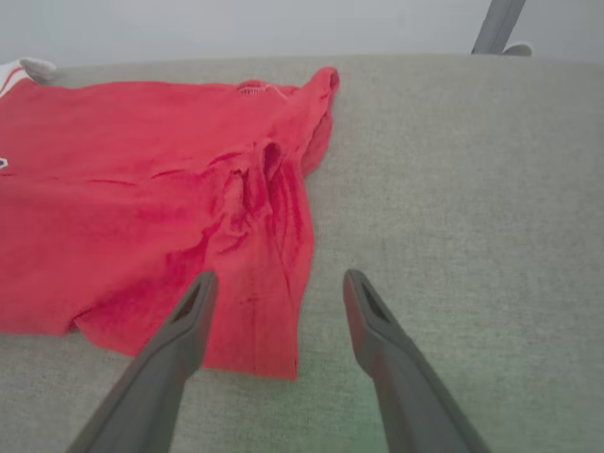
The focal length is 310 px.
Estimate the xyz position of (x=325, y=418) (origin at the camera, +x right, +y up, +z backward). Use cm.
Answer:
(1.1, -8.9, -14.4)

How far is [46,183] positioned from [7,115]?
0.14m

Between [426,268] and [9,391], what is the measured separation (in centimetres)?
23.9

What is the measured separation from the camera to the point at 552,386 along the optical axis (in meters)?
0.15

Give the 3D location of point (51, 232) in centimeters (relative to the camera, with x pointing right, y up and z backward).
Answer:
(-14.9, -0.4, -16.8)

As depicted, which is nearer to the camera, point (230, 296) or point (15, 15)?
point (230, 296)

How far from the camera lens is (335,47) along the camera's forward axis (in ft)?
1.50

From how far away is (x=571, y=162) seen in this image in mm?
225

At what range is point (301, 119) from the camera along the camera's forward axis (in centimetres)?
20.7

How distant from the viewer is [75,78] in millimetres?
300

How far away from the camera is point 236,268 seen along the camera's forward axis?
0.15 meters

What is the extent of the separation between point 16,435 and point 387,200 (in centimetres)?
24.5

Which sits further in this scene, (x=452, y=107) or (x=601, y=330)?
(x=452, y=107)

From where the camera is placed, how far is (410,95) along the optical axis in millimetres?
262

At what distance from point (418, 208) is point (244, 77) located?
0.20 m

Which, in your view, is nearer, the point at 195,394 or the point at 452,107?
the point at 195,394

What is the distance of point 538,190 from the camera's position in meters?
0.21

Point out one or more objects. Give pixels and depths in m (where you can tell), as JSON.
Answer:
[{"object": "red hem", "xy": [261, 314], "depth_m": 0.149}, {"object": "grey pole", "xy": [494, 26]}]
